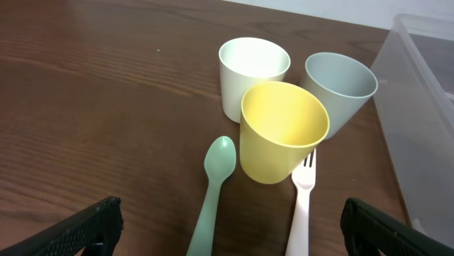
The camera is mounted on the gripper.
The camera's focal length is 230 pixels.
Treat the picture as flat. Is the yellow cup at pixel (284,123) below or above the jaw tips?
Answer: Above.
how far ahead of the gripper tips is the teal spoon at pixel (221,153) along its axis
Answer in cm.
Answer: 14.2 cm.
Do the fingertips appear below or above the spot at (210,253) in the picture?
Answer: Above.
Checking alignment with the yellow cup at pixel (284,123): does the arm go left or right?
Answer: Right.
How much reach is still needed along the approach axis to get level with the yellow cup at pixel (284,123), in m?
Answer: 0.152 m.
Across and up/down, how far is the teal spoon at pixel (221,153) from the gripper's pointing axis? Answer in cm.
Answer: Left by 0.7 cm, then down by 6.3 cm.
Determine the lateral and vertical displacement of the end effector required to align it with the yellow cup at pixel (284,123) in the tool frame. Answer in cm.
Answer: Right by 6.1 cm, then down by 3.1 cm.
